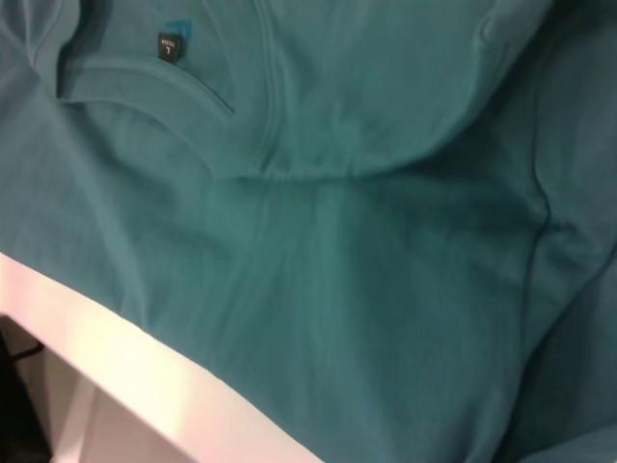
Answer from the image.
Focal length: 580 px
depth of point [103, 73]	37 cm
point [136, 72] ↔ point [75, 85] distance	6 cm
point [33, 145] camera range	41 cm
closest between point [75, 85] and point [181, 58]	point [181, 58]
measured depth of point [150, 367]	34 cm
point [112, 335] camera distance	36 cm
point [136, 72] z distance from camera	35 cm
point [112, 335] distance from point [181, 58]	17 cm
